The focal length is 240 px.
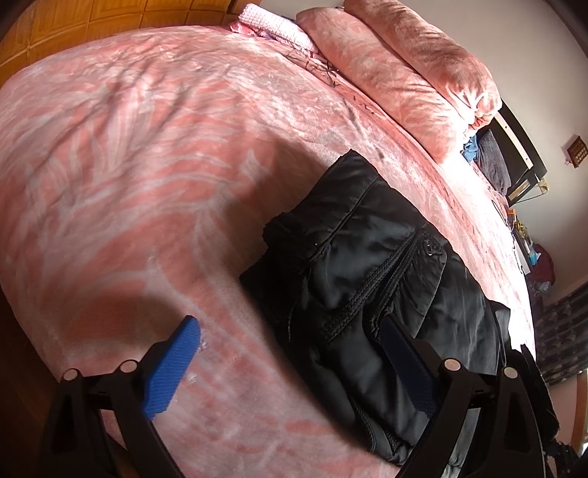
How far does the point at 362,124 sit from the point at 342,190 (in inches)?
11.39

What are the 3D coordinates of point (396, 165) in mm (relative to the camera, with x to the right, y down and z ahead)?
(172, -124, 359)

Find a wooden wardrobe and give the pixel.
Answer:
[78,17]

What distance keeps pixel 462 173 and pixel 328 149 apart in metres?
0.818

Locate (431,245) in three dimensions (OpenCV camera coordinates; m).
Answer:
(0.121, 0.005, 0.182)

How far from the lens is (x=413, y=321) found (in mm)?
140

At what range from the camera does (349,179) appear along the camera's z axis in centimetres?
18.1

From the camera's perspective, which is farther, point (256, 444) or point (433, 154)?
point (433, 154)

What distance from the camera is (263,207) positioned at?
0.177 meters

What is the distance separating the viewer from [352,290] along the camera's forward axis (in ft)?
0.450

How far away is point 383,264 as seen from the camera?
0.155 meters

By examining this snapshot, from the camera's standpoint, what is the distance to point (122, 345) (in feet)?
0.280

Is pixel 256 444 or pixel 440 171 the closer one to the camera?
pixel 256 444

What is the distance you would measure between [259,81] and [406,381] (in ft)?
1.238

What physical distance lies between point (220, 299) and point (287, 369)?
56 mm

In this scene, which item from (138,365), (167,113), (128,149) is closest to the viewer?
(138,365)

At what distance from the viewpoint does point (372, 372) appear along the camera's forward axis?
0.119 m

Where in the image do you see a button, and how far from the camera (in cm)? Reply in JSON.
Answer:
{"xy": [429, 250], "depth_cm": 17.8}

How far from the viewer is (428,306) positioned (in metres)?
0.152
